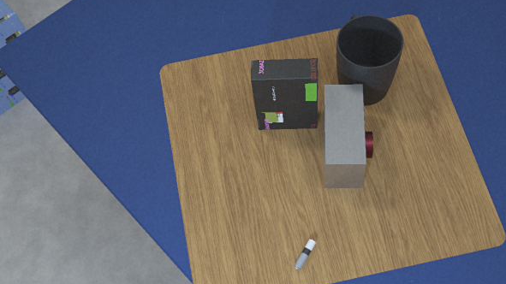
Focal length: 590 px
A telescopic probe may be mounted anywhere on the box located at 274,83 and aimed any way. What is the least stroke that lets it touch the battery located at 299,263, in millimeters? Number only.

180

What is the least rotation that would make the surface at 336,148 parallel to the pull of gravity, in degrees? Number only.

90

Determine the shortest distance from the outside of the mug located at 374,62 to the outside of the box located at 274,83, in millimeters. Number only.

41

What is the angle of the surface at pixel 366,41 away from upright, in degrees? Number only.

4

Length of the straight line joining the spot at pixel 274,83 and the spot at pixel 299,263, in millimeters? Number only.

243

